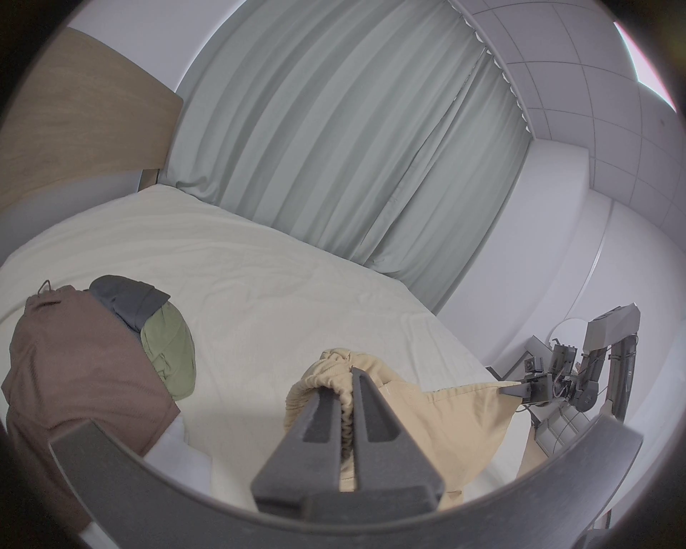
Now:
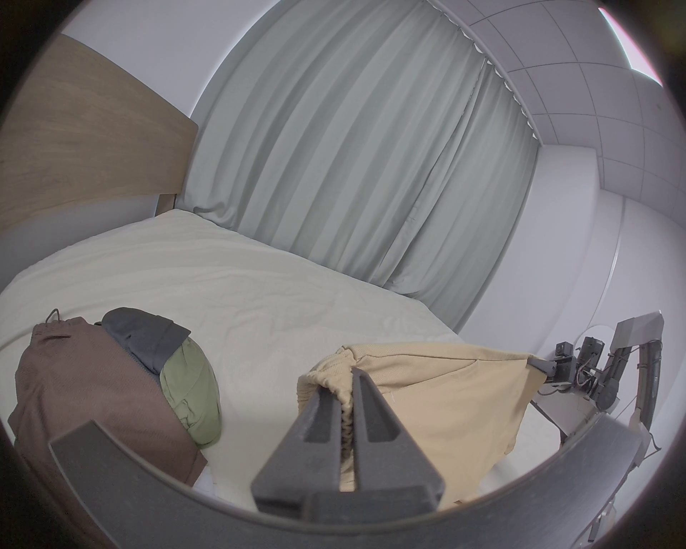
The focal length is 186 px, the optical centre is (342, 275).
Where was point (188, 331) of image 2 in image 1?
[167, 296]
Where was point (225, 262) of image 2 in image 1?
[206, 235]
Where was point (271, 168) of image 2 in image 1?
[254, 143]
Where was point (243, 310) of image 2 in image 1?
[221, 279]
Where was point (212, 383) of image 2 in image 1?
[188, 341]
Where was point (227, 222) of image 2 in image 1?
[209, 196]
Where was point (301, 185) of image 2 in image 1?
[285, 161]
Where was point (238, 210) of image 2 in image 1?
[220, 185]
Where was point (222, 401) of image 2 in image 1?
[197, 359]
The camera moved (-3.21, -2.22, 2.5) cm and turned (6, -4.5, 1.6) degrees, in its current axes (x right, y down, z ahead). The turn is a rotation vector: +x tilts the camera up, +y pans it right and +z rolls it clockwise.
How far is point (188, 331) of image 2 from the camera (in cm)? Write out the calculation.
Match in image 1: (167, 296)
Lens distortion: too large to triangulate
Depth by eye: about 25.5 cm
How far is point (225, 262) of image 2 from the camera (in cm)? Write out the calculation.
Match in image 1: (206, 235)
Lens distortion: too large to triangulate
Depth by eye: about 59.5 cm
